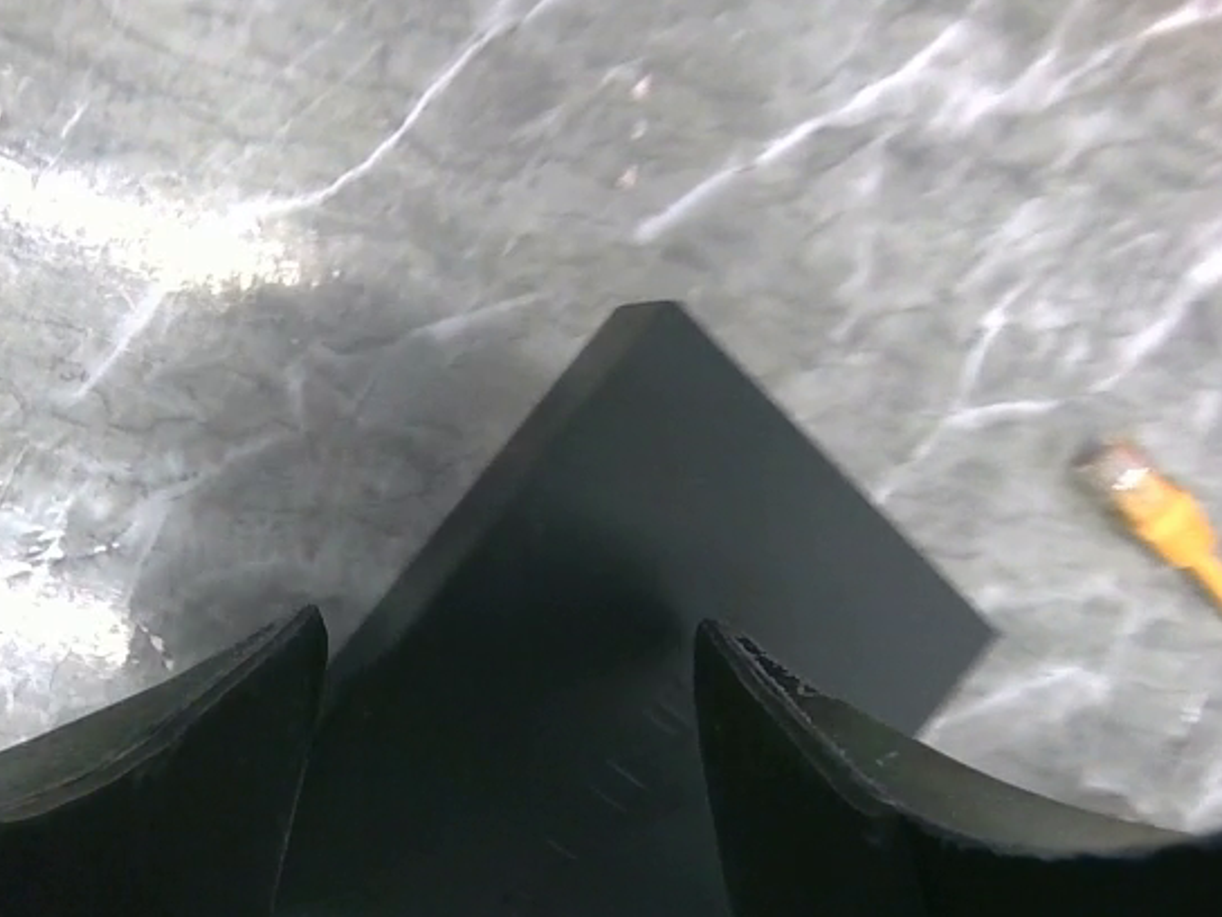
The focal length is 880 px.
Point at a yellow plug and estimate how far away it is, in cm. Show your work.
Pixel: (1160, 513)
Opposite edges: (1168, 560), (1206, 522)
Apparent size = √((1206 − 1168)² + (560 − 522)²) = 54 px
Actual size ≈ 1.3 cm
Distance from the camera = focal length × actual size / apparent size = 880 × 1.3 / 54 = 21.2 cm
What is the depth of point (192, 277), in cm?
14.5
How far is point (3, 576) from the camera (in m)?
0.146
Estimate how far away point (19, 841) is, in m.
0.065
